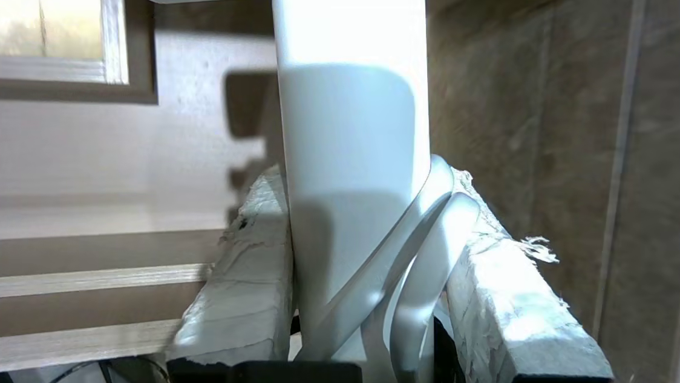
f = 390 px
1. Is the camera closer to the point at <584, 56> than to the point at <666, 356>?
no
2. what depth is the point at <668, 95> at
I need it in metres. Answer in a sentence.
Its depth is about 0.228 m.
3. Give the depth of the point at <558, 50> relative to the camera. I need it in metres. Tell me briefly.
Approximately 0.306 m.
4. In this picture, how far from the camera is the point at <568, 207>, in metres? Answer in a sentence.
I'd estimate 0.304 m.
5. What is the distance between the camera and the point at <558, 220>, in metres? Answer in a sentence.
The camera is 0.315 m from the point at <558, 220>.
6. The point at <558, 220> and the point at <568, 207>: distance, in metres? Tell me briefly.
About 0.016 m.
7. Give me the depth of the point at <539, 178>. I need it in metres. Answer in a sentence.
The depth is 0.333 m.
